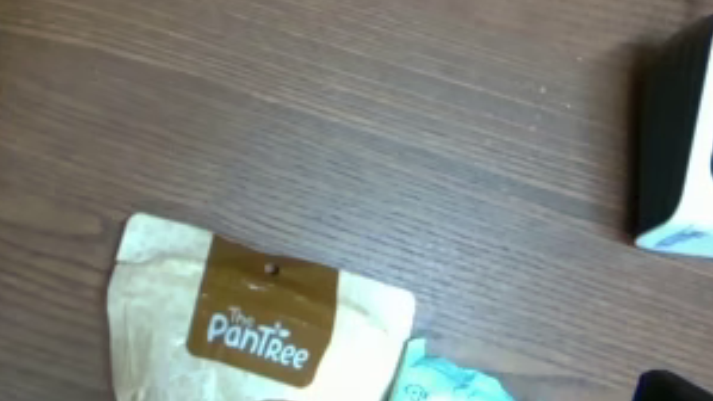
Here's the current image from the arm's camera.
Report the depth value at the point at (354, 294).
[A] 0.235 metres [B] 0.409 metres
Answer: B
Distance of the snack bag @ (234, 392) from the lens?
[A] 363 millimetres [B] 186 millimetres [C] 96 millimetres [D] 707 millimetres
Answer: A
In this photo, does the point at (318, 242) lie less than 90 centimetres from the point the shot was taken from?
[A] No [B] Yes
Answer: B
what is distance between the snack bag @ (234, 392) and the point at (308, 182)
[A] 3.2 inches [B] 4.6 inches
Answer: B
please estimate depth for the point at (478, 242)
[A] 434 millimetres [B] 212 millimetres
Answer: A
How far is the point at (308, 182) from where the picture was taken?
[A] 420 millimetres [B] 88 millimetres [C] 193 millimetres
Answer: A
